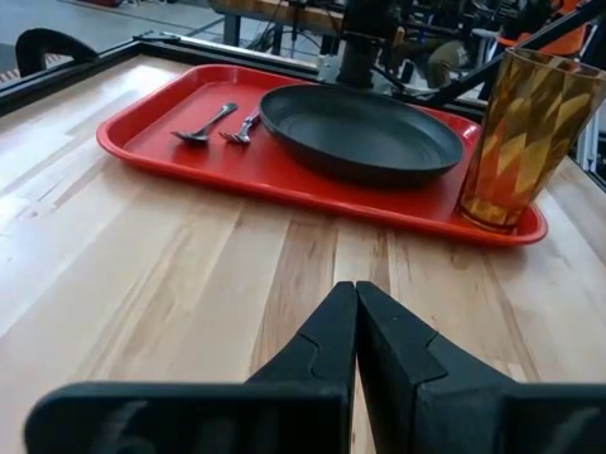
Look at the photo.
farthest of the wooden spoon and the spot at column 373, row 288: Can't see any wooden spoon
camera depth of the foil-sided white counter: Not in frame
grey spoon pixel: column 201, row 135
